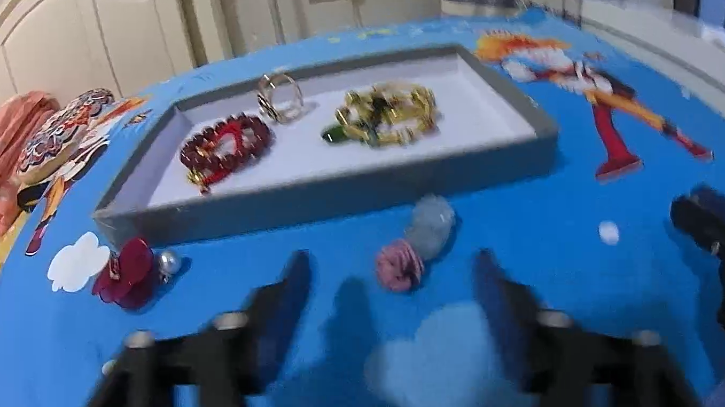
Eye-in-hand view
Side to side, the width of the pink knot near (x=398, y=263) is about 2.0cm.
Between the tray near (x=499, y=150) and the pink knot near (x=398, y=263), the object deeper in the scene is the tray.
